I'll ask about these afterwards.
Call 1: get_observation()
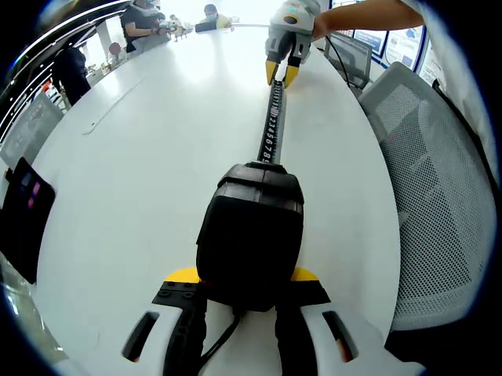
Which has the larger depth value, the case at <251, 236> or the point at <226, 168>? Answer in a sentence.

The more distant is the point at <226, 168>.

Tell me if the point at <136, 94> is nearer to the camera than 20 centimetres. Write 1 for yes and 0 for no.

0

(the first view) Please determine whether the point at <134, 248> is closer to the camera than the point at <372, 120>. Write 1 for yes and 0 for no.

1

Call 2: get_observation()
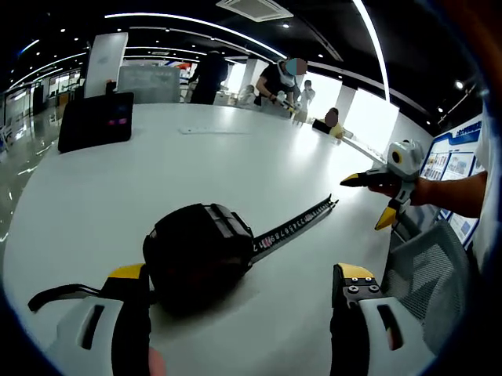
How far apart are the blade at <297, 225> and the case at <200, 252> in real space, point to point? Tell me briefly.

Approximately 18.6 centimetres.

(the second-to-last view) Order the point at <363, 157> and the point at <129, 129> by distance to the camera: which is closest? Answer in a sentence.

That's the point at <363, 157>.

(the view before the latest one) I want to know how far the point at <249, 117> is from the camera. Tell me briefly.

23.1 centimetres, roughly.

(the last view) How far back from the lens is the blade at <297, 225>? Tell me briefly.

About 23.9 centimetres from the camera.

